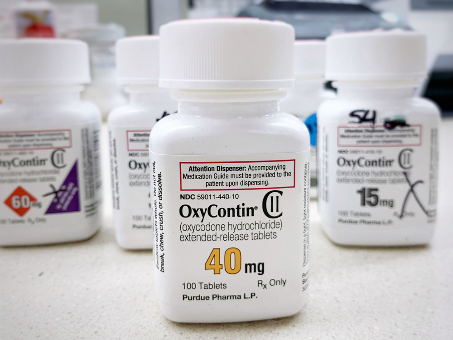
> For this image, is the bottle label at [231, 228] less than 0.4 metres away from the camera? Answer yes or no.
yes
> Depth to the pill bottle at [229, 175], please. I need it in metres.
0.176 metres
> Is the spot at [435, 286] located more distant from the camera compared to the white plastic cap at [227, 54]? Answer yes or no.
yes
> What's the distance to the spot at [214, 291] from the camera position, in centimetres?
18.1 centimetres
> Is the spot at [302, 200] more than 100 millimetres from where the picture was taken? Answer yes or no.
yes
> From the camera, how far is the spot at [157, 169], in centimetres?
17.9 centimetres
